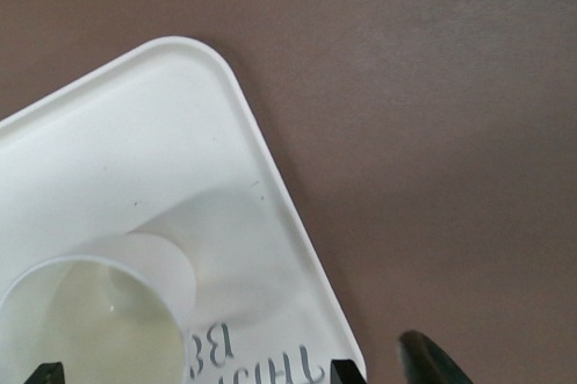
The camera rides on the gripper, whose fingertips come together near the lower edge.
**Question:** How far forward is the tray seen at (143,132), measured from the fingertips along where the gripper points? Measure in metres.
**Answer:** 0.079m.

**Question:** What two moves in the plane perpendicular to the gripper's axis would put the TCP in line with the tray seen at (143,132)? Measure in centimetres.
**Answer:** Left 3.1cm, up 8.8cm.

